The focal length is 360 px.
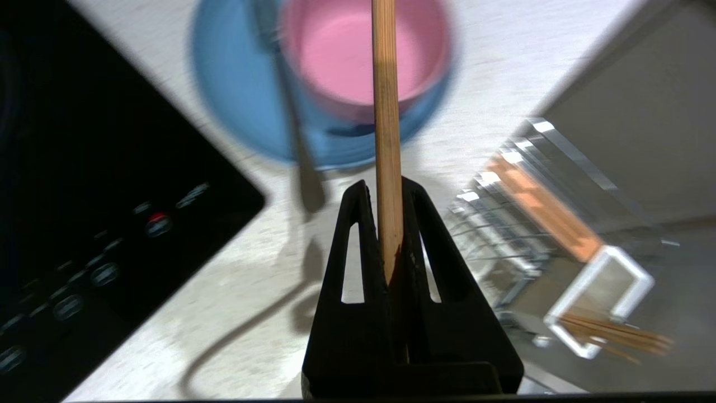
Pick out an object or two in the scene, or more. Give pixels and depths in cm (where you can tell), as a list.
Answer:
- black hob [84,167]: 27.3 cm
- light-blue plate [234,94]
- pink bowl [330,55]
- fork [302,173]

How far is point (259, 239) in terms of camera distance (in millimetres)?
271

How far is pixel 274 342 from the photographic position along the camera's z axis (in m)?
0.255

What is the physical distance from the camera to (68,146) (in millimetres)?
277

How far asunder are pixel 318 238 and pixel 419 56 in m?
0.166

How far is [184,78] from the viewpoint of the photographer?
0.297 m

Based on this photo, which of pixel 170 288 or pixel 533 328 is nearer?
pixel 170 288

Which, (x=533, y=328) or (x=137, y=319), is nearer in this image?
(x=137, y=319)

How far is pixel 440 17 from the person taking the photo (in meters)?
0.273

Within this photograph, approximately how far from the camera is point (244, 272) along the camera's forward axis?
26.5 centimetres

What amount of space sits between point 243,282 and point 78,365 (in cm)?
11.9

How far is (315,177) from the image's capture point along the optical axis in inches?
11.14

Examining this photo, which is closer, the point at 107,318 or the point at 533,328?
the point at 107,318

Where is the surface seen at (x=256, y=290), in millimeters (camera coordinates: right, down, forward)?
(-73, 61, 263)

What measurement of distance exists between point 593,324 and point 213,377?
55.8cm

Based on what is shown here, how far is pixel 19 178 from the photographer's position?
0.885 feet

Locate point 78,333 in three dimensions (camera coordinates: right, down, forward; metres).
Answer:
(-0.190, 0.087, 0.247)

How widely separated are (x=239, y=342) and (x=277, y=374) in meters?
0.035
